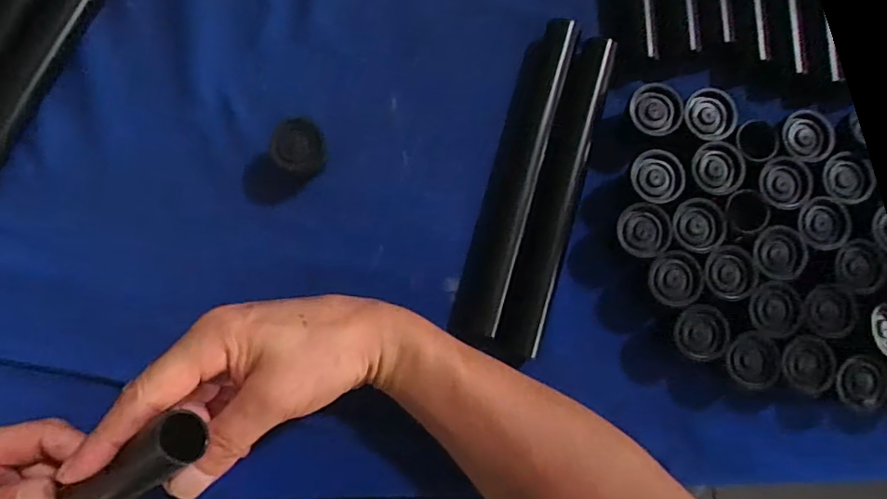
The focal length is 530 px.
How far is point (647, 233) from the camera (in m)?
0.334
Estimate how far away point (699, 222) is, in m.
0.331
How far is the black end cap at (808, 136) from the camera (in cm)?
35.1
